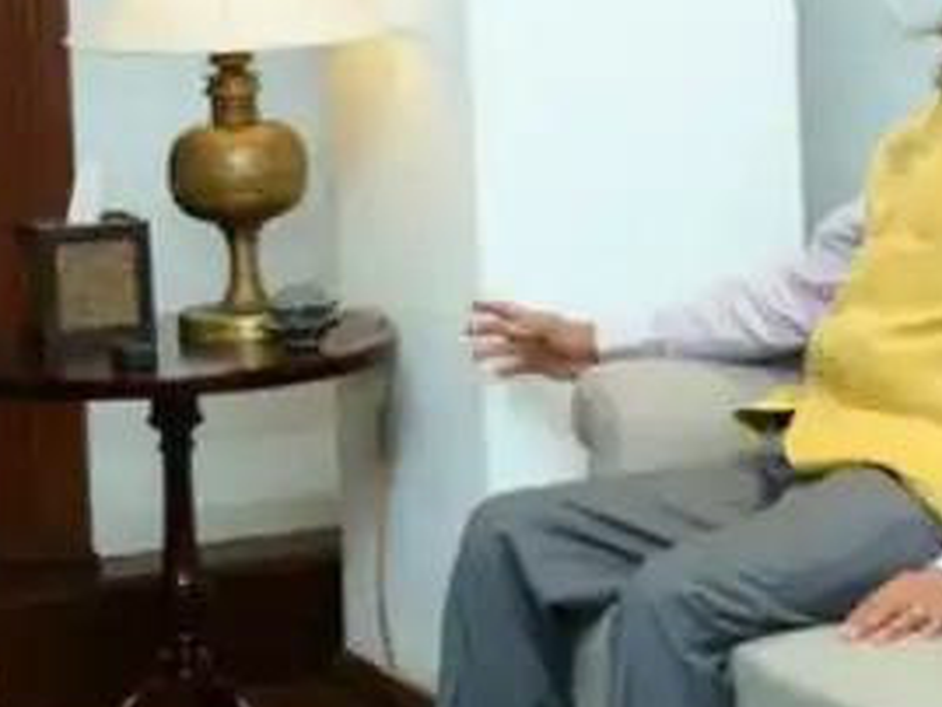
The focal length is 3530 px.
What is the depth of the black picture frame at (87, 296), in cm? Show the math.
Endpoints: (87, 221), (87, 360)
True size: about 17.2 cm
Size in the image = 360 - 221 = 139 px
Depth = focal length * true size / size in the image = 3530 * 17.2 / 139 = 436.8 cm
